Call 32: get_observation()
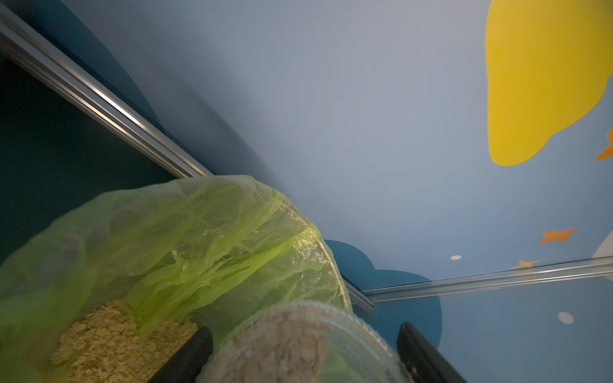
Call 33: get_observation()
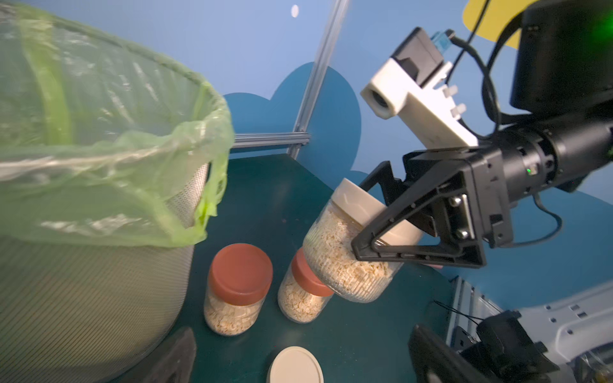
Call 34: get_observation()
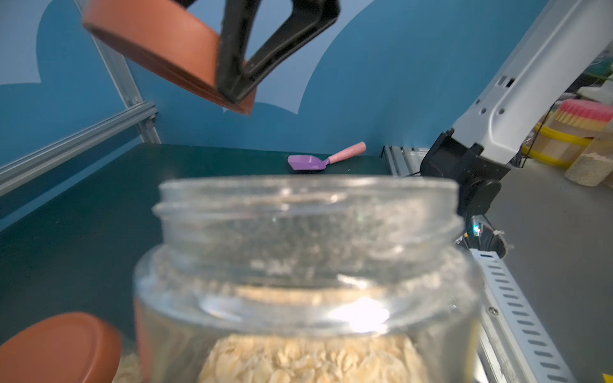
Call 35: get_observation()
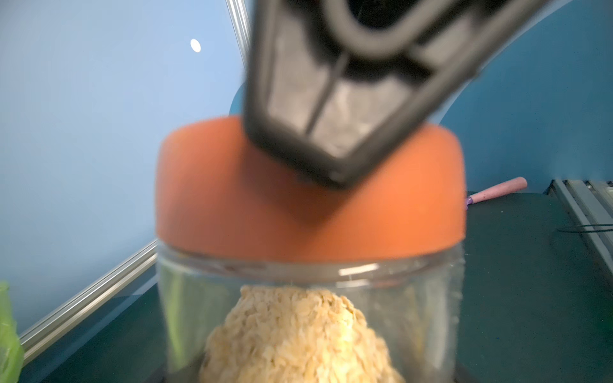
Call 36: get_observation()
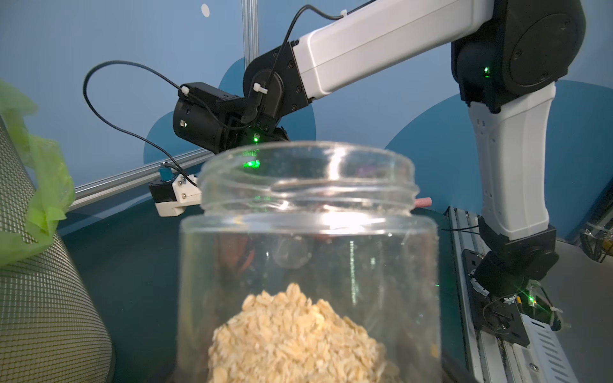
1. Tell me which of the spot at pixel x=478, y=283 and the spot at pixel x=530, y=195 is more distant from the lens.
The spot at pixel x=478, y=283
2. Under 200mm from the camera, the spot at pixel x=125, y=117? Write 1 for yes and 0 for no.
0
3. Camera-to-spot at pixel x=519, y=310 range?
372mm
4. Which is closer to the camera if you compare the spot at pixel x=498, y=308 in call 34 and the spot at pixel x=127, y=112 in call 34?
The spot at pixel x=498, y=308 in call 34
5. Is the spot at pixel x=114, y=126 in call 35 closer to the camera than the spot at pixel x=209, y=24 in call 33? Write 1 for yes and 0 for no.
1
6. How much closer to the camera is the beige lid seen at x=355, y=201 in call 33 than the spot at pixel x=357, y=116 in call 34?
388mm
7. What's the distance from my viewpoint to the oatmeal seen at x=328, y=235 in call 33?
175mm
